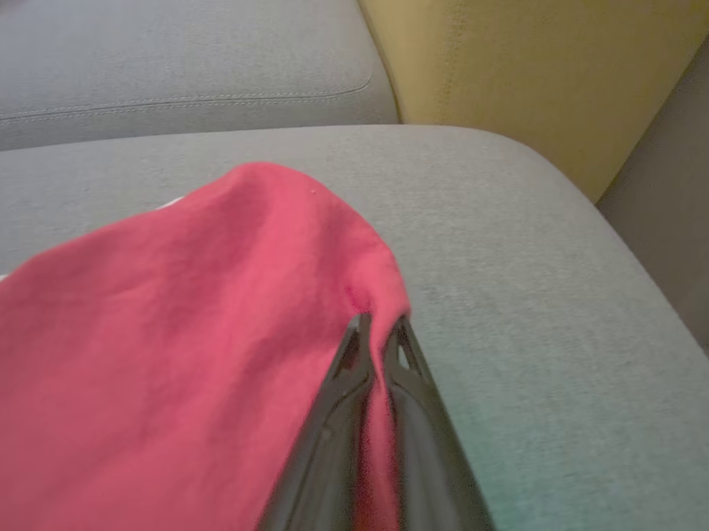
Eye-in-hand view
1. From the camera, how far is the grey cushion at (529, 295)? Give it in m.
0.203 m
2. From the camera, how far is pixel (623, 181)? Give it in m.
0.498 m
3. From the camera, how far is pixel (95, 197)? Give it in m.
0.247 m
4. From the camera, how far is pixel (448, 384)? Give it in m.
0.163 m
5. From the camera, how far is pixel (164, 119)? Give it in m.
0.424 m
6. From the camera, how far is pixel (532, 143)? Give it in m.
0.420 m
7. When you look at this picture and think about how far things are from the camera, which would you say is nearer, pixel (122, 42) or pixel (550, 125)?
pixel (550, 125)
